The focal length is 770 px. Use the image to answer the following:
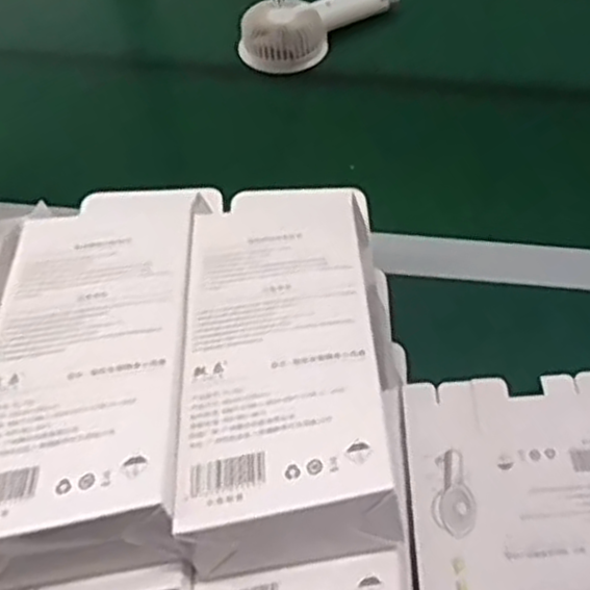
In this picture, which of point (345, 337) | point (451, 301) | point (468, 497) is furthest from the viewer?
point (451, 301)

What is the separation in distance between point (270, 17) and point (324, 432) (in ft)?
1.731

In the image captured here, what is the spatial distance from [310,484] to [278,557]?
0.041 metres

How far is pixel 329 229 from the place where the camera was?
1.493ft

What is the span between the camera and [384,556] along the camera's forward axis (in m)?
0.374

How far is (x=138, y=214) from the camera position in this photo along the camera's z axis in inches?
18.74

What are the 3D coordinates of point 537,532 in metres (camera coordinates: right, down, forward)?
(0.140, 0.136, 0.452)

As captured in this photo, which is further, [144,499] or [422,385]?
[422,385]

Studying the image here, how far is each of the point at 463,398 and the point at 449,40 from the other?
48.3 centimetres

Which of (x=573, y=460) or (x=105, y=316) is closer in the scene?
(x=105, y=316)

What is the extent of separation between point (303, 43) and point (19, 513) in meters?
0.551

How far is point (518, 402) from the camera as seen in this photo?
0.500m

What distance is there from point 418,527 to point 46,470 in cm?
21.2

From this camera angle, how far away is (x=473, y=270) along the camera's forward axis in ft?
1.911

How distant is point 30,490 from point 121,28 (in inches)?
30.48

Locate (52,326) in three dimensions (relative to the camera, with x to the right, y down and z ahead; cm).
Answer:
(-12.1, 1.3, 42.5)

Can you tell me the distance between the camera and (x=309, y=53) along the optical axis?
0.777m

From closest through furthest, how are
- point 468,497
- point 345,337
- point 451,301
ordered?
point 345,337
point 468,497
point 451,301

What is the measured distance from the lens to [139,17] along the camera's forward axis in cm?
99.6

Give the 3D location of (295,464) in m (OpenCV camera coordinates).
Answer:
(0.002, 0.073, 0.356)

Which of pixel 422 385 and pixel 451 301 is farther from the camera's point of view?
pixel 451 301

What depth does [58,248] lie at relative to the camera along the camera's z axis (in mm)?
464

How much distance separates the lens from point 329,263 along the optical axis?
436mm
